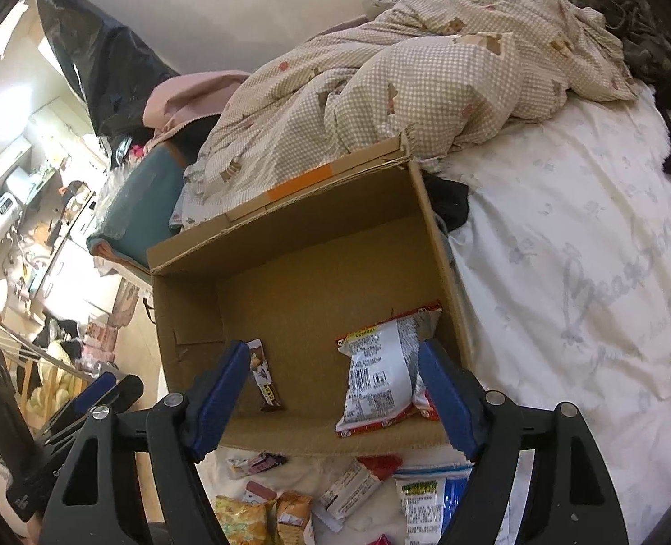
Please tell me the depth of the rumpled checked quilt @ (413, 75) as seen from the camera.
293 mm
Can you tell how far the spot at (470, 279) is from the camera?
259 mm
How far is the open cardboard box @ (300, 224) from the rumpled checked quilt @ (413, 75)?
265 mm
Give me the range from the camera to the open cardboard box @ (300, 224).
234 mm
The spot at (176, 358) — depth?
259 mm
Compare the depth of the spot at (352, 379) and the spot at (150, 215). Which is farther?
the spot at (150, 215)
